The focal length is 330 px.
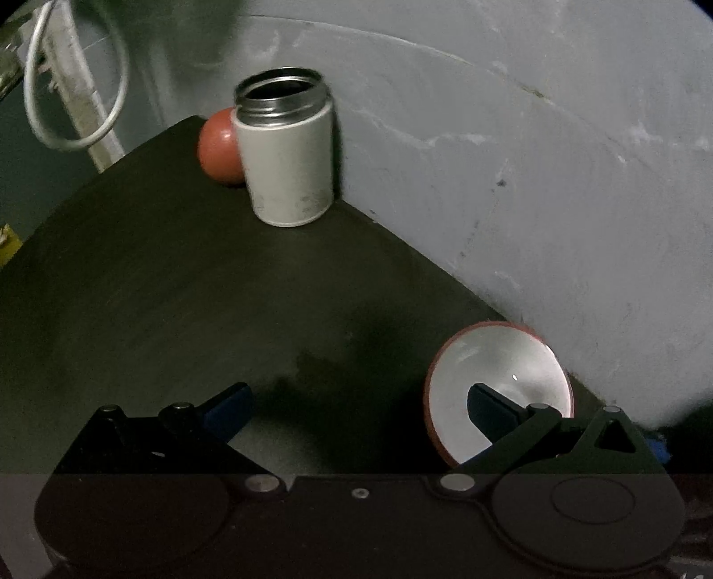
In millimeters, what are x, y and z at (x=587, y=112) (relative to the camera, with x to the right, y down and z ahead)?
(105, -91, 107)

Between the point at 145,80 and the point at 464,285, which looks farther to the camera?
the point at 145,80

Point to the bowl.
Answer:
(497, 383)

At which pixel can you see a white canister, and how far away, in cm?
(288,156), 21.3 cm

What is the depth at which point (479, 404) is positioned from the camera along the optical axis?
0.448ft

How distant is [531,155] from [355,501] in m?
0.175

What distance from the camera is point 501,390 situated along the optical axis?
194 mm

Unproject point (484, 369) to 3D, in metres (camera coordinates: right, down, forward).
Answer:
(0.078, 0.037, 0.195)

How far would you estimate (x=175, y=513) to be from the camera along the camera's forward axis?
0.047 meters

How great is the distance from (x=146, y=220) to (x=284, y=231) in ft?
0.484

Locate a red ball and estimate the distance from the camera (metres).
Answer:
(219,145), 0.245 metres

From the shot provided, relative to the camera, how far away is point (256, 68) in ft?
0.782

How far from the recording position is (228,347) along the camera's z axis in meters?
0.217

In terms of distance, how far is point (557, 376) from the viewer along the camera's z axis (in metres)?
0.176

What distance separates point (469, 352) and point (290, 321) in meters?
0.120

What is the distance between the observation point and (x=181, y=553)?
38 mm

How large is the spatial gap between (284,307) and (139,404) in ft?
0.423

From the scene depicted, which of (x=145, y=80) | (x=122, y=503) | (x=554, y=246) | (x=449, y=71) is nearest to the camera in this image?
(x=122, y=503)

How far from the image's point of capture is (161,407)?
19.2 cm

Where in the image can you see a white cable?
[32,96]
